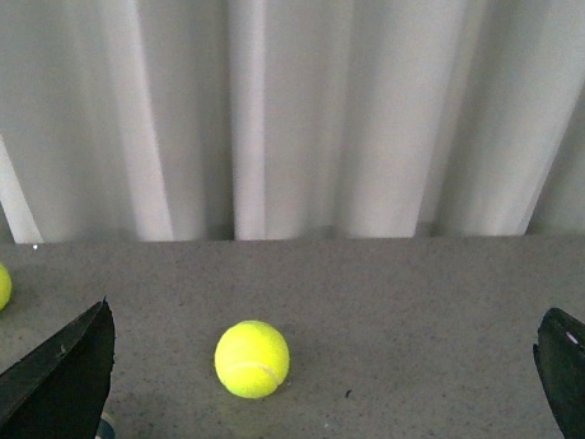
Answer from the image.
What's the distance from my viewpoint to pixel column 309, row 131?
(1) 565 millimeters (2) 1084 millimeters (3) 294 millimeters
(1) 565 millimeters
Estimate the distance that separates pixel column 368, row 126 and pixel column 433, row 429.
(1) 690 millimeters (2) 319 millimeters (3) 147 millimeters
(2) 319 millimeters
distance from camera to pixel column 433, row 429?
(1) 740 millimeters (2) 447 millimeters (3) 1224 millimeters (4) 271 millimeters
(2) 447 millimeters
Pixel column 368, row 126: less than 300 millimeters from camera?
(1) Yes (2) No
(2) No
Is the gap between the camera and pixel column 553, row 126 smaller than 900 millimeters?
(1) Yes (2) No
(1) Yes
